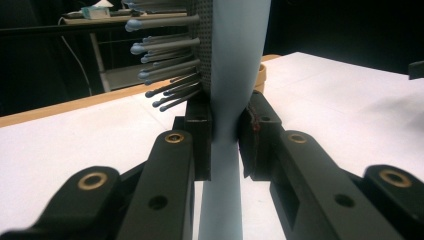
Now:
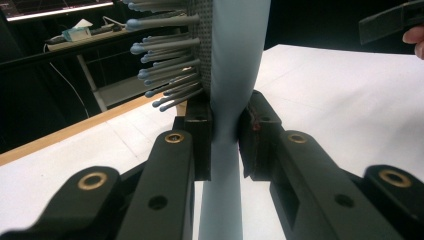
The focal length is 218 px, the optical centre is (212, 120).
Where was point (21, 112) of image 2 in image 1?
[24, 81]
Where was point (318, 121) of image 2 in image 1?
[338, 122]
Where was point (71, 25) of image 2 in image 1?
[91, 3]
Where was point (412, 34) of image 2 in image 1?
out of view
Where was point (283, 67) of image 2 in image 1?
[302, 72]
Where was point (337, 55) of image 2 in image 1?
[353, 69]
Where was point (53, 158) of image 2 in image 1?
[81, 120]
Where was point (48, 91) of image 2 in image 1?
[56, 64]
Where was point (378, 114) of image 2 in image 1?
[394, 123]
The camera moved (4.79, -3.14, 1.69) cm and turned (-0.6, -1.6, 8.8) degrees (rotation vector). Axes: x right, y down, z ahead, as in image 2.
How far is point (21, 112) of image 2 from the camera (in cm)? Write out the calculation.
Same point in image 1: (24, 81)
Lens distortion: small
Without the rotation = (24, 81) rotated by (0.6, 1.6, -8.8) degrees = (30, 108)
Disparity in x = 30 - 21 = 9 px, too small to triangulate
Depth by eye ≈ 138.5 cm
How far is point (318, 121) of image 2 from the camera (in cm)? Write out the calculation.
Same point in image 1: (338, 122)
Lens distortion: small
Without the rotation = (338, 122) rotated by (0.6, 1.6, -8.8) degrees = (345, 100)
Disparity in x = 345 - 318 = 27 px
Pixels from centre = 345 - 212 = 133 px
Depth = (focal length * move right - pixels from centre * move ahead) / disparity = (218 * 4.79 - 133 * 1.69) / 27 = (1044.22 - 224.77) / 27 = 819.45 / 27 = 30.4 cm
